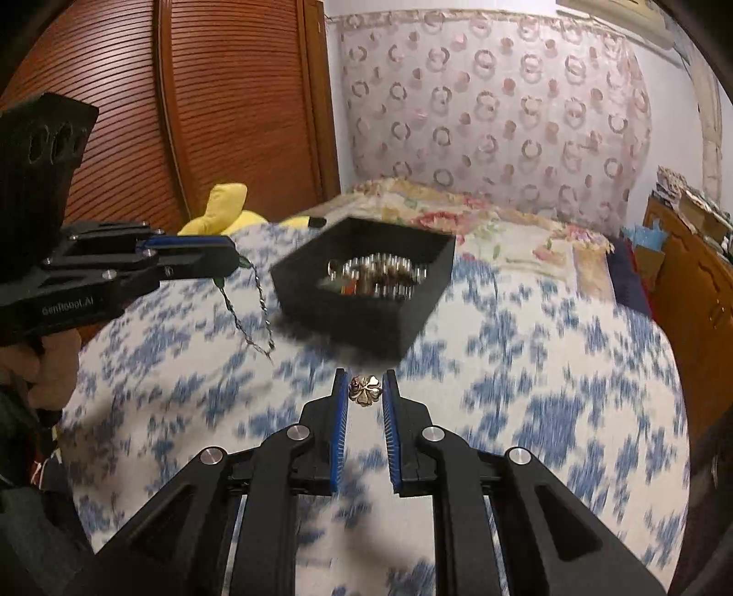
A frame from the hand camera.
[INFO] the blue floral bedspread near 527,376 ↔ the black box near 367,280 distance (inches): 6.1
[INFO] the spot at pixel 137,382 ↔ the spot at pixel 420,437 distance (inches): 11.4
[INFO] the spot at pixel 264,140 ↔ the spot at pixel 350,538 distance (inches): 48.8
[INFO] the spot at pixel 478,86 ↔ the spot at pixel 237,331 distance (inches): 81.2
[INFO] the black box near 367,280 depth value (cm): 23.9
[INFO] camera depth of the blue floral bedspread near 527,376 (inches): 7.6
